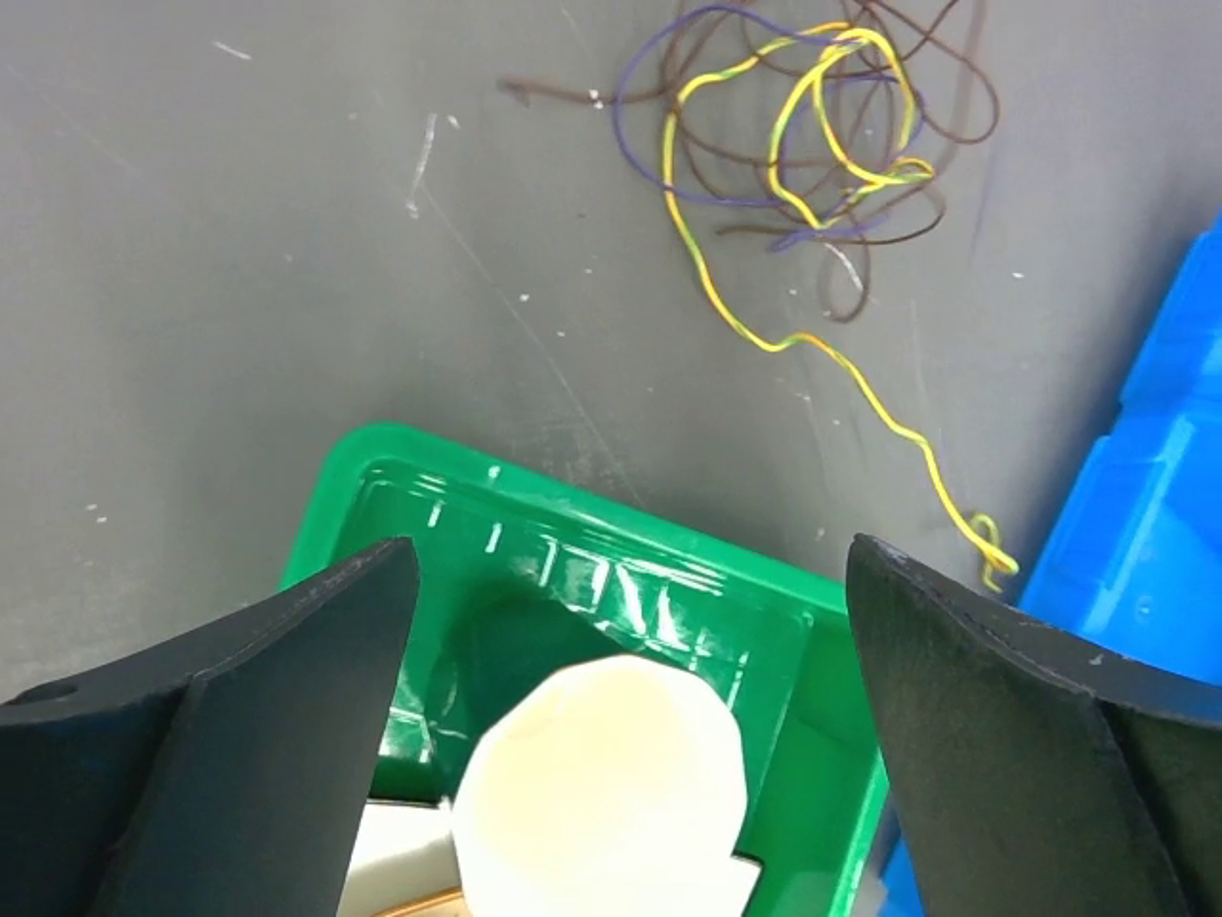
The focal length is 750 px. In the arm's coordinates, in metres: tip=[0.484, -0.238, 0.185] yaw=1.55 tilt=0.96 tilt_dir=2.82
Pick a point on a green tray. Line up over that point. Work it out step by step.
Green tray: pixel (749, 621)
Going straight down, the gripper lands at: (472, 519)
Error right in the picture ≈ 0.129 m
Error up in the picture ≈ -0.050 m
Picture right, in the arm's axes = (cos(yaw), sin(yaw)) = (cos(1.55), sin(1.55)) = (0.021, 1.000)
Picture up, in the arm's axes = (-sin(yaw), cos(yaw)) = (-1.000, 0.021)
Move = error right × picture right + error up × picture up = 0.129 × (0.021, 1.000) + (-0.050) × (-1.000, 0.021) = (0.053, 0.128) m
Goal = tip + move = (0.484, -0.238) + (0.053, 0.128) = (0.537, -0.110) m
Length of the move = √(0.053² + 0.128²) = 0.139 m
Already lined up (within 0.02 m)? 0.139 ≥ 0.02, so no
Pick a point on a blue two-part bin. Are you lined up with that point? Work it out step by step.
Blue two-part bin: pixel (1159, 459)
Going straight down, the gripper lands at: (472, 519)
Error right in the picture ≈ 0.338 m
Error up in the picture ≈ 0.025 m
Picture right, in the arm's axes = (cos(yaw), sin(yaw)) = (cos(1.55), sin(1.55)) = (0.021, 1.000)
Picture up, in the arm's axes = (-sin(yaw), cos(yaw)) = (-1.000, 0.021)
Move = error right × picture right + error up × picture up = 0.338 × (0.021, 1.000) + 0.025 × (-1.000, 0.021) = (-0.018, 0.339) m
Goal = tip + move = (0.484, -0.238) + (-0.018, 0.339) = (0.466, 0.101) m
Length of the move = √((-0.018)² + 0.339²) = 0.339 m
Lined up (within 0.02 m)? 0.339 ≥ 0.02, so no
